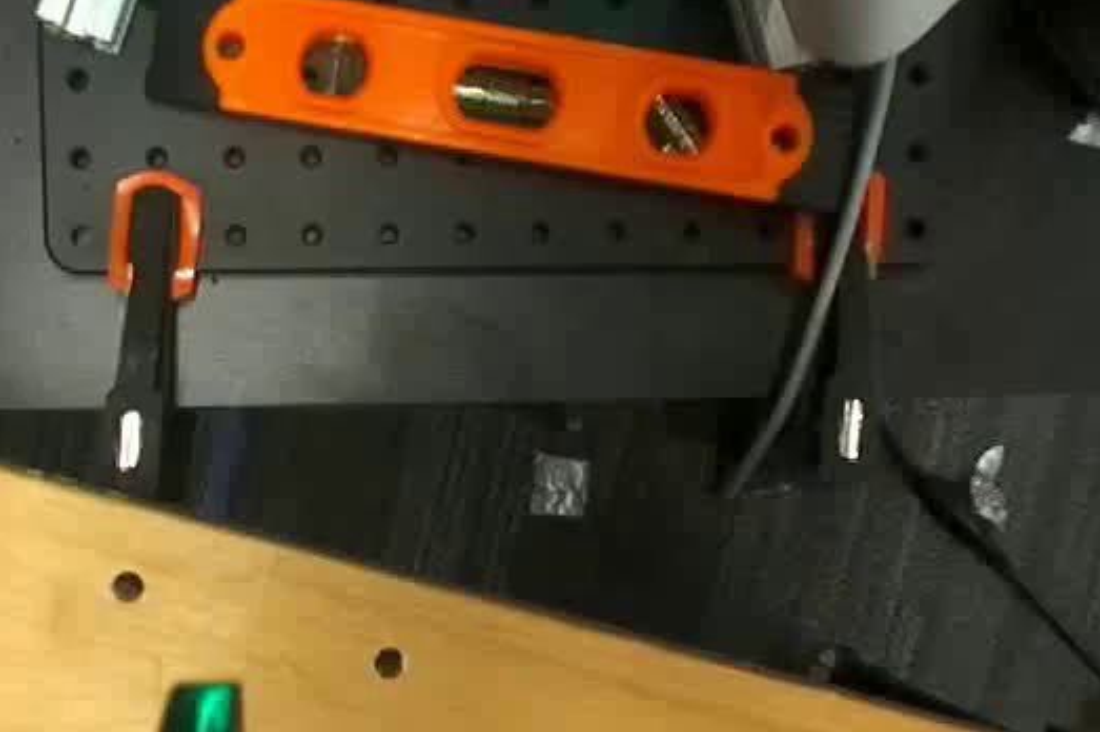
Suppose a detector swapped the horizontal pixel positions of the clamp at column 148, row 318 and the orange spirit level at column 505, row 91, with x growing rightward. Would the x-value it gives the clamp at column 148, row 318 be too large or too small?
too large
From the camera's view, is it untrue that the clamp at column 148, row 318 is not to the left of the orange spirit level at column 505, row 91?
yes
If this photo were flipped left to right, which half would the part of the perforated black plate at column 280, row 205 appear in, right or left?
right
Taking the top-left corner as the origin, which would have the maximum y pixel coordinate, the clamp at column 148, row 318 or the orange spirit level at column 505, row 91?
the clamp
